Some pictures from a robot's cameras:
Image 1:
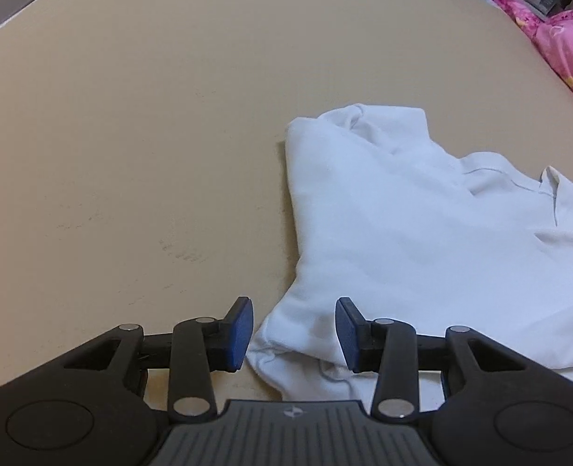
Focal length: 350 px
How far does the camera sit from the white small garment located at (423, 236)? around 0.229 meters
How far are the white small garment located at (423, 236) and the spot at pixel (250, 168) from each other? around 0.134 meters
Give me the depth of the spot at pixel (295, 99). around 0.307 meters
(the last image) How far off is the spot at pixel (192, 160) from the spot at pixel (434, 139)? around 0.247 meters
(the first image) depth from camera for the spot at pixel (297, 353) around 0.170 meters
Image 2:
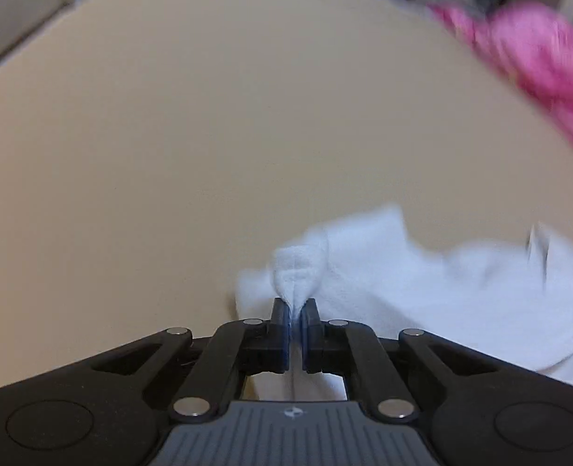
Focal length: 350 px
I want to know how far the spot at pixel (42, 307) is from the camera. around 0.184 meters
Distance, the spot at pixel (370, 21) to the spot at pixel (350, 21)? around 0.099 meters
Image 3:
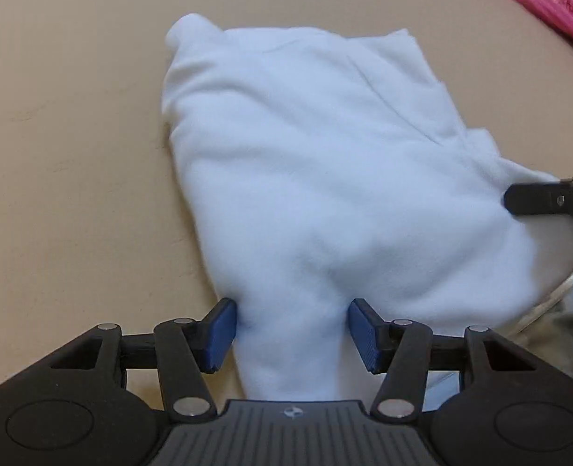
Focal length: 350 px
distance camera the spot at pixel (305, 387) around 0.136 meters
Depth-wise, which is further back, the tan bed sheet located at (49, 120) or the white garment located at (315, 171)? the tan bed sheet
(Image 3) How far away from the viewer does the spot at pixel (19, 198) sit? around 0.168 meters
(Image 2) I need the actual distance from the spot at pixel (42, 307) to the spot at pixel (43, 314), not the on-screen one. around 0.005 meters
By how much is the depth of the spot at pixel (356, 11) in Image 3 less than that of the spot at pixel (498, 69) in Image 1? 0.205 meters
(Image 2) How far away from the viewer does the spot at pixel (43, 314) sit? around 0.182 meters
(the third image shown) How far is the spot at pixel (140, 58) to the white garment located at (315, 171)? around 0.191 meters
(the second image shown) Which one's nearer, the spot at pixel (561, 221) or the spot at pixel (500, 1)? the spot at pixel (561, 221)
